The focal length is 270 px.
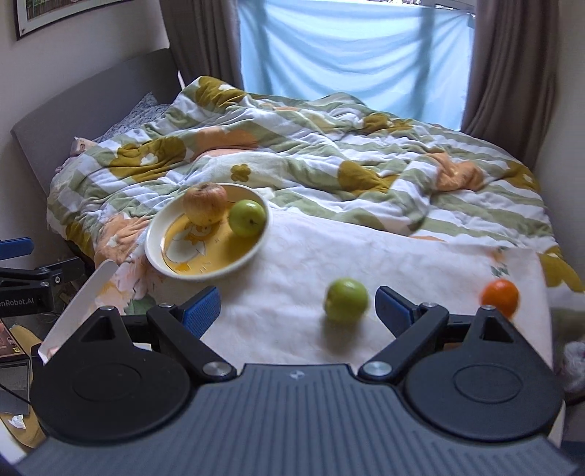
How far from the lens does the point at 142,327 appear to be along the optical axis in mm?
80

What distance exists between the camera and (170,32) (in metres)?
1.207

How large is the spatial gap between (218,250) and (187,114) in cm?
90.3

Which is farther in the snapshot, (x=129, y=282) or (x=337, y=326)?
(x=129, y=282)

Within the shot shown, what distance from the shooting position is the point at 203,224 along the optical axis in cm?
39.6

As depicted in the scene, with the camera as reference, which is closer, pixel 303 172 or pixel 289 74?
pixel 303 172

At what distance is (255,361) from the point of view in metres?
0.268

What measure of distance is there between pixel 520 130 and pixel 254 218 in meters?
1.383

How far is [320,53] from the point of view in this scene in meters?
1.274

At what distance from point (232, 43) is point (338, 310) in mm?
1467

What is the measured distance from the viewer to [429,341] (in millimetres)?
69

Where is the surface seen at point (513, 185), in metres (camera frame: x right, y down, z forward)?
(0.791, -0.141, 0.745)

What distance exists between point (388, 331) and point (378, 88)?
1369mm

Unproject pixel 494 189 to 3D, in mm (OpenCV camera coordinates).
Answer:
(668, -117, 730)

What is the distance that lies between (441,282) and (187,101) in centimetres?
116.0

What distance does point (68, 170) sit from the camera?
0.763 meters

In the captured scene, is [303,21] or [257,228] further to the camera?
[303,21]

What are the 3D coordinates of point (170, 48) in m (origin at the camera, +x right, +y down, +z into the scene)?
(-0.765, -1.083, 1.287)

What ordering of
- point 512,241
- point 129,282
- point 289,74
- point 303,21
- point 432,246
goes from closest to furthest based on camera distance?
point 129,282 → point 432,246 → point 512,241 → point 303,21 → point 289,74

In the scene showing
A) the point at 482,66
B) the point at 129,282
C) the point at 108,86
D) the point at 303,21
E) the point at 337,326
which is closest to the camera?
the point at 337,326

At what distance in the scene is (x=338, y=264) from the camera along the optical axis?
1.176 ft

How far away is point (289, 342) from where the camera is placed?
28.3 cm

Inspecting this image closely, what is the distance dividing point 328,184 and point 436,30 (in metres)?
1.061
